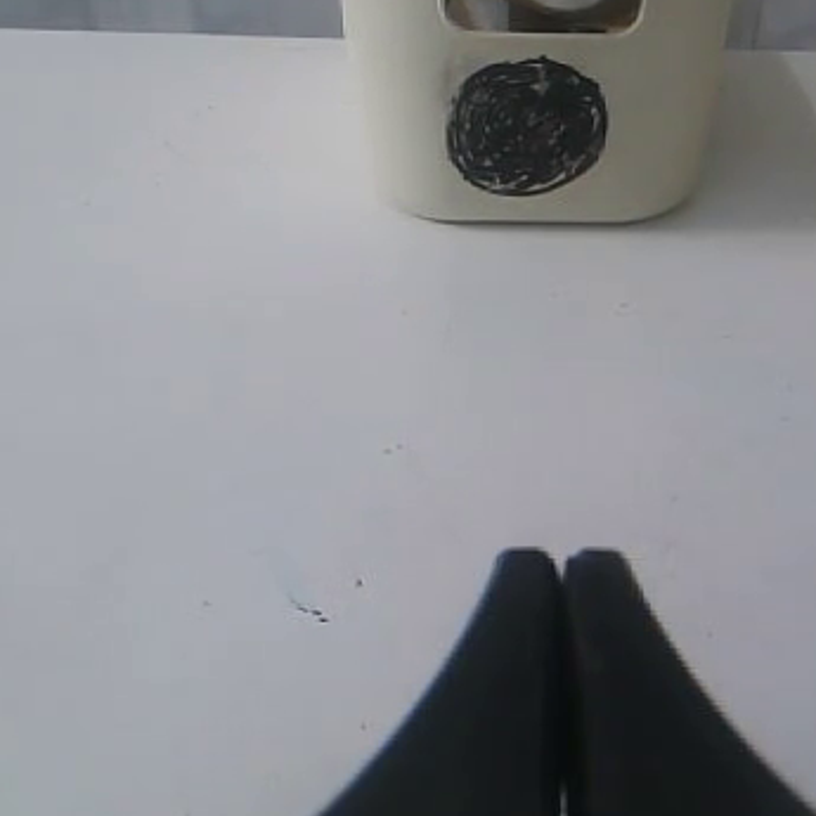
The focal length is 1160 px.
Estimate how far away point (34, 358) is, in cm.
42.6
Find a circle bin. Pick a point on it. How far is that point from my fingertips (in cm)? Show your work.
Where the fingertips would meet: pixel (560, 634), depth ≈ 12.0 cm
Circle bin: pixel (493, 126), depth ≈ 47.9 cm
Forward = object depth − fingertip depth = 47.9 − 12.0 = 35.9 cm
Right of the fingertips ≈ -2.3 cm
Down from the fingertips ≈ -11.3 cm
Straight-line distance = √(forward² + right² + down²) = √(35.9² + (-2.3)² + (-11.3)²) = 37.7 cm
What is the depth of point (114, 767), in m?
0.288
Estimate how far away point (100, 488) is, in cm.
37.0
